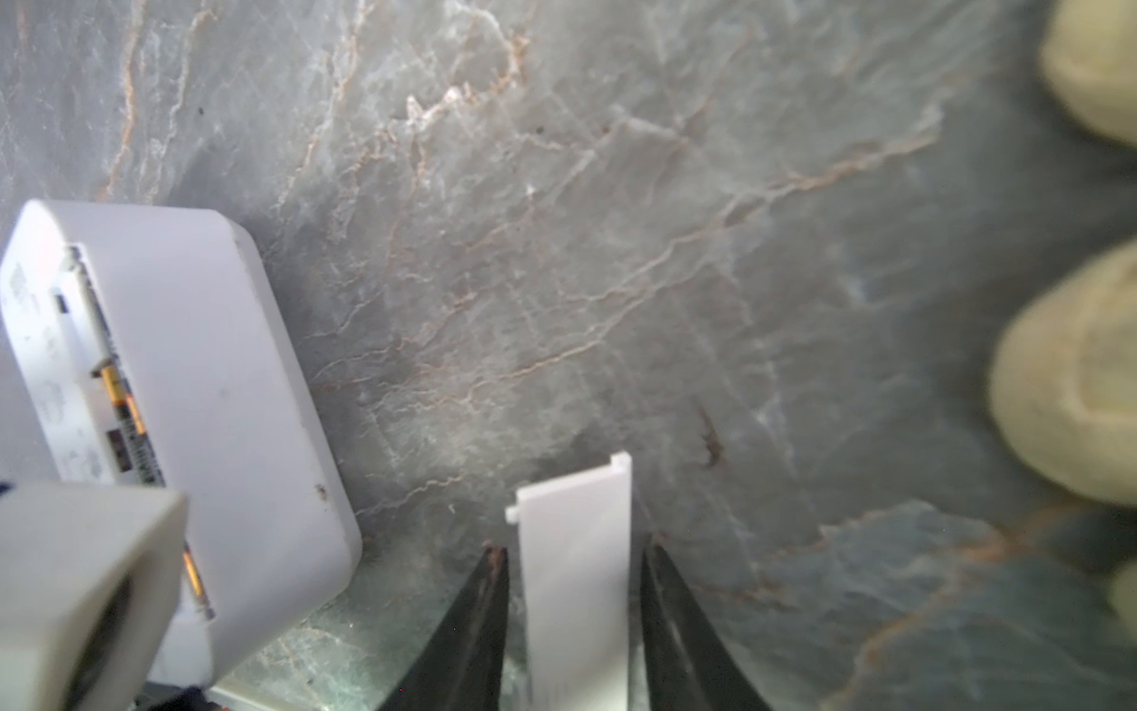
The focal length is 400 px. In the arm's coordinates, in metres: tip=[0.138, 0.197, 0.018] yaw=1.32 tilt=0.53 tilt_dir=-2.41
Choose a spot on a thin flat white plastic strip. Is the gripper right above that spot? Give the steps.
Thin flat white plastic strip: at (575, 586)
Going straight down, the gripper lands at: (574, 573)
Offset right in the image ≈ 0.002 m
Offset up in the image ≈ 0.000 m
Image right, in the arm's axes = (cos(yaw), sin(yaw)) = (cos(1.32), sin(1.32)) = (0.248, 0.969)
Image up, in the arm's axes = (-sin(yaw), cos(yaw)) = (-0.969, 0.248)
Move = offset right × image right + offset up × image up = 0.002 × (0.248, 0.969) + 0.000 × (-0.969, 0.248) = (0.000, 0.002) m
Target = tip + move = (0.138, 0.197) + (0.000, 0.002) = (0.138, 0.199) m
Distance to move = √(0.000² + 0.002²) = 0.002 m
Lined up (within 0.02 m)? 0.002 < 0.02, so yes
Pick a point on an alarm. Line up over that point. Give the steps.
Alarm: at (185, 383)
Going straight down, the gripper lands at: (574, 573)
Offset right in the image ≈ -0.110 m
Offset up in the image ≈ 0.036 m
Image right, in the arm's axes = (cos(yaw), sin(yaw)) = (cos(1.32), sin(1.32)) = (0.248, 0.969)
Image up, in the arm's axes = (-sin(yaw), cos(yaw)) = (-0.969, 0.248)
Move = offset right × image right + offset up × image up = -0.110 × (0.248, 0.969) + 0.036 × (-0.969, 0.248) = (-0.062, -0.098) m
Target = tip + move = (0.138, 0.197) + (-0.062, -0.098) = (0.076, 0.099) m
Distance to move = √((-0.062)² + (-0.098)²) = 0.116 m
Lined up to begin with (within 0.02 m)? 0.116 ≥ 0.02, so no
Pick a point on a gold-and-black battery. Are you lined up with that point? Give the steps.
Gold-and-black battery: at (122, 402)
Going straight down, the gripper lands at: (574, 573)
Offset right in the image ≈ -0.114 m
Offset up in the image ≈ 0.034 m
Image right, in the arm's axes = (cos(yaw), sin(yaw)) = (cos(1.32), sin(1.32)) = (0.248, 0.969)
Image up, in the arm's axes = (-sin(yaw), cos(yaw)) = (-0.969, 0.248)
Move = offset right × image right + offset up × image up = -0.114 × (0.248, 0.969) + 0.034 × (-0.969, 0.248) = (-0.061, -0.102) m
Target = tip + move = (0.138, 0.197) + (-0.061, -0.102) = (0.077, 0.095) m
Distance to move = √((-0.061)² + (-0.102)²) = 0.119 m
Lined up (within 0.02 m)? 0.119 ≥ 0.02, so no
